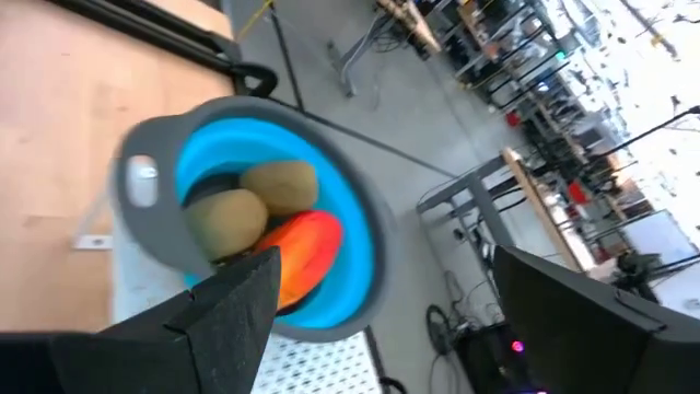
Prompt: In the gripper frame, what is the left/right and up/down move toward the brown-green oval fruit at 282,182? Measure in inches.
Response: Move the gripper 2.8in left and 1.5in down.

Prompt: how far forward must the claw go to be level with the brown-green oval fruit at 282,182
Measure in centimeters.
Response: Close to 19.6cm.

